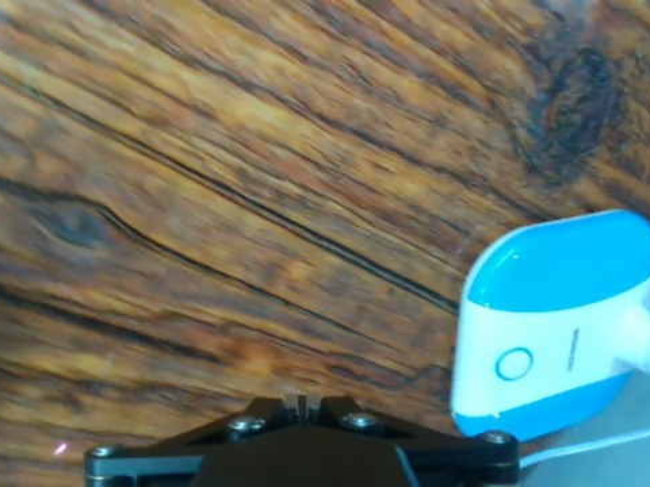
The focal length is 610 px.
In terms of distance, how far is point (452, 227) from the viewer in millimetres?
389

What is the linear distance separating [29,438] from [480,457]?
288 mm

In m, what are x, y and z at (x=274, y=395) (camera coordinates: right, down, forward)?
(-0.032, 0.096, 0.386)

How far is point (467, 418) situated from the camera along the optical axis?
428 millimetres

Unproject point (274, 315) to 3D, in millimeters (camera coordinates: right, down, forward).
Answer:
(-30, 43, 363)

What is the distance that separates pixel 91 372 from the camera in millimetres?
331

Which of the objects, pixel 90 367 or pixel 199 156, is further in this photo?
pixel 90 367

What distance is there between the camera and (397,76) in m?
0.33

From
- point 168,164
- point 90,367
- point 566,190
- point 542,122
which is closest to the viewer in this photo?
point 168,164

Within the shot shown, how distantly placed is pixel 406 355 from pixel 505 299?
0.07 metres

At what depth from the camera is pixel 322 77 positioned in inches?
12.48

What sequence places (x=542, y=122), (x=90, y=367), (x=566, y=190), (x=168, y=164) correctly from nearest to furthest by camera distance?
(x=168, y=164) → (x=90, y=367) → (x=542, y=122) → (x=566, y=190)

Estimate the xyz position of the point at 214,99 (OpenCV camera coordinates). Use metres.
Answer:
(-0.054, -0.071, 0.300)

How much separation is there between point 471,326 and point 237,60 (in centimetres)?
22.5

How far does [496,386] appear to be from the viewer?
1.357 feet

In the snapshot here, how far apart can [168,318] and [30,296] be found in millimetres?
70

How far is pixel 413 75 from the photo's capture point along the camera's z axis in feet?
1.10

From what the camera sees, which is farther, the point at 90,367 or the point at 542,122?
the point at 542,122

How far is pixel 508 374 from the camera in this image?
411 millimetres

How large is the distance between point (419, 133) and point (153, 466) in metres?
0.27

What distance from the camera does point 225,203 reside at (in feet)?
1.06

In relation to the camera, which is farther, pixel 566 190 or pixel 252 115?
pixel 566 190

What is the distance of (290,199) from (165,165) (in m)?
0.07
